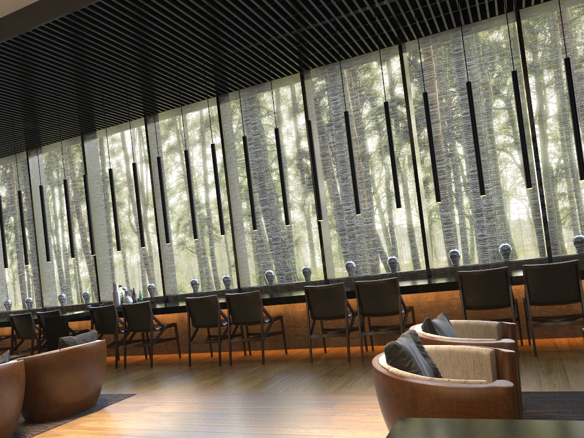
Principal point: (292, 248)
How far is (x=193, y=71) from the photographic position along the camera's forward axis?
7210 millimetres

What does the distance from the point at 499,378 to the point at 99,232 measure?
849cm

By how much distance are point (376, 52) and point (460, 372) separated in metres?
5.81

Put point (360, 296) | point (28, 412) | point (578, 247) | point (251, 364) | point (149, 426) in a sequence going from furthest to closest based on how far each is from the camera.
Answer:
1. point (578, 247)
2. point (251, 364)
3. point (360, 296)
4. point (28, 412)
5. point (149, 426)

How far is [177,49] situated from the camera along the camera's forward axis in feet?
20.9

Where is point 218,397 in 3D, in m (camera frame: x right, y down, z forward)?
(-0.65, 1.30, 4.41)

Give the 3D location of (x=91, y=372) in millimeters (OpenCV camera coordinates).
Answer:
(-1739, 1074, 4379)

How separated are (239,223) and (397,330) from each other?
3826mm

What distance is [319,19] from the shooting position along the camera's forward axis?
6062mm

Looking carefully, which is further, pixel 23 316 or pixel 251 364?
pixel 23 316

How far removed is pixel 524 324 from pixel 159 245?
5.93 metres

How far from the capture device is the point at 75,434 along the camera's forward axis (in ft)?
12.4

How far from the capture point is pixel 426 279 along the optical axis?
628 cm

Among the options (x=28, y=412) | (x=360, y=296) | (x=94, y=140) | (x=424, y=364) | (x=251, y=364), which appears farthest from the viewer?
(x=94, y=140)

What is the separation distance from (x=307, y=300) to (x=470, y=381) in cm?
365

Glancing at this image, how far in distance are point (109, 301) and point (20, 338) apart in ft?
6.59

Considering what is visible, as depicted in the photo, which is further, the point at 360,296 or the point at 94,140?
the point at 94,140

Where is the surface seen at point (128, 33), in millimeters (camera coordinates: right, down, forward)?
(-1897, -2502, 5860)

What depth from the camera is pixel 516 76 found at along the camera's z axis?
210 inches

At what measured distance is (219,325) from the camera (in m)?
5.97

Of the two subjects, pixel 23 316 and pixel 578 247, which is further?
pixel 23 316

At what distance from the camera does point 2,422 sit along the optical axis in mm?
3672

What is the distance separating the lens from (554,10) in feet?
20.6
